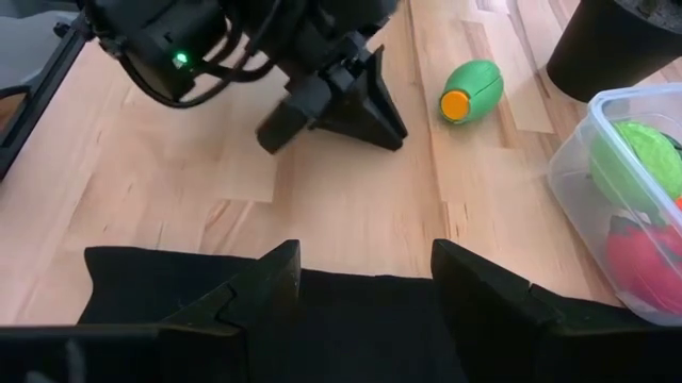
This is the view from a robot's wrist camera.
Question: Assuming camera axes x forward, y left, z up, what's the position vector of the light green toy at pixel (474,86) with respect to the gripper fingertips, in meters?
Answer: [0.202, -0.111, 0.116]

